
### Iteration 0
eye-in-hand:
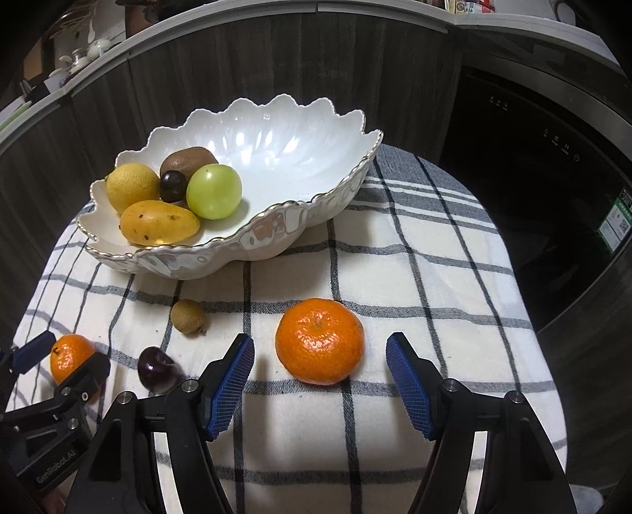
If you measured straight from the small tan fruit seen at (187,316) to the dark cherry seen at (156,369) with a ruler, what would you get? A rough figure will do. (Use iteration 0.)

4 centimeters


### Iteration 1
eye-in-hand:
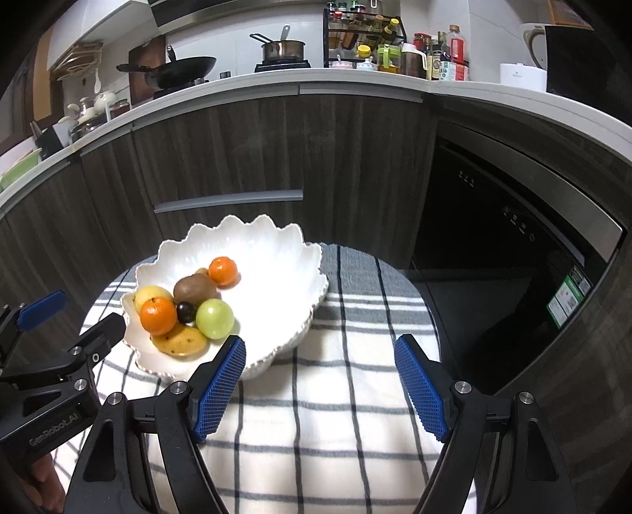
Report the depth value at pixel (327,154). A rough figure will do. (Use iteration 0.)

23 centimeters

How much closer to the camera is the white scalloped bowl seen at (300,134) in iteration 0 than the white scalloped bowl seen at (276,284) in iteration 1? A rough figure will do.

10 centimeters

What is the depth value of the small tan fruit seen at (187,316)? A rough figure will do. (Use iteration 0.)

13 centimeters

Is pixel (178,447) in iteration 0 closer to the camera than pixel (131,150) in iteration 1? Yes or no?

yes

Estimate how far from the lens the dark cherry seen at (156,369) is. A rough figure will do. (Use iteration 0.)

11 centimeters

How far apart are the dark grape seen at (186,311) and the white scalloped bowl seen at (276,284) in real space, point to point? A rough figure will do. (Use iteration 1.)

14 centimeters

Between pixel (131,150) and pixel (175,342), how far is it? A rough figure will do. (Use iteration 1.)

81 centimeters

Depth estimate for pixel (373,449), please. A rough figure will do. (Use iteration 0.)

10 centimeters

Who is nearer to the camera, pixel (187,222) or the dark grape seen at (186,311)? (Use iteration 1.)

the dark grape seen at (186,311)

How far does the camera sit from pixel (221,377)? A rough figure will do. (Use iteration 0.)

8 centimeters

